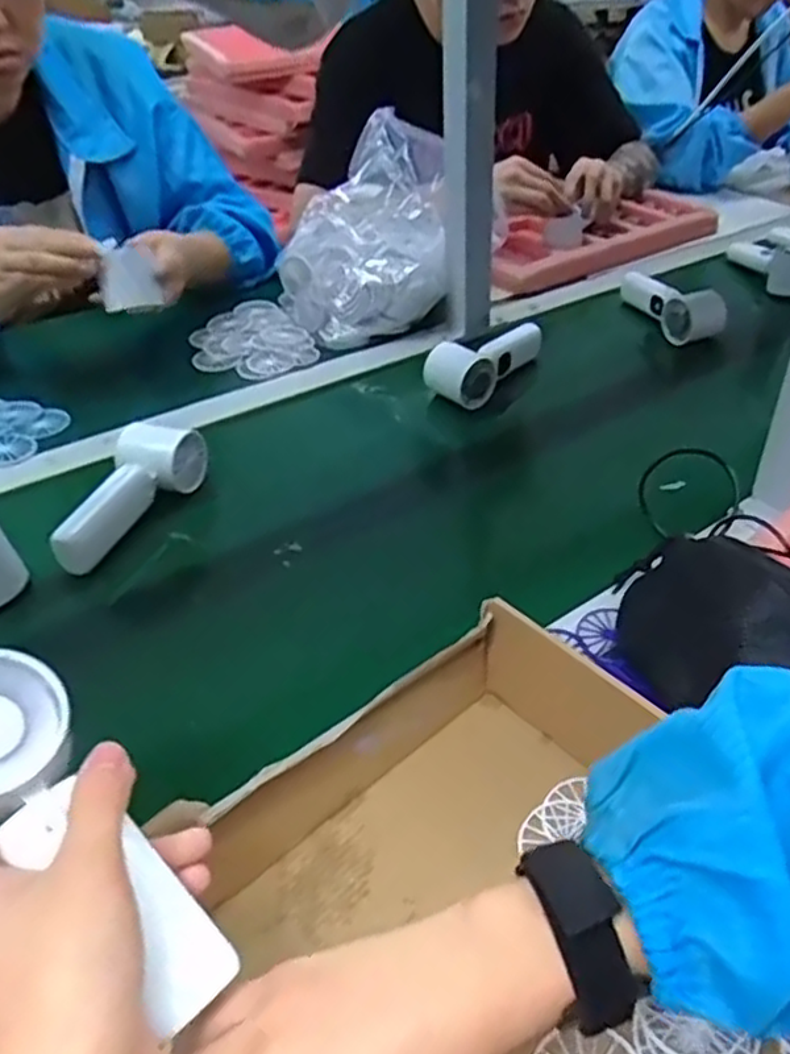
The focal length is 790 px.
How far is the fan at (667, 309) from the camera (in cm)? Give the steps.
Endpoints: (620, 296), (726, 321)
Actual size ≈ 13.0 cm
Size in the image = √((726 − 620)² + (321 − 296)²) = 109 px
Depth = focal length × actual size ÷ size in the image = 790 × 13.0 ÷ 109 = 94.2 cm
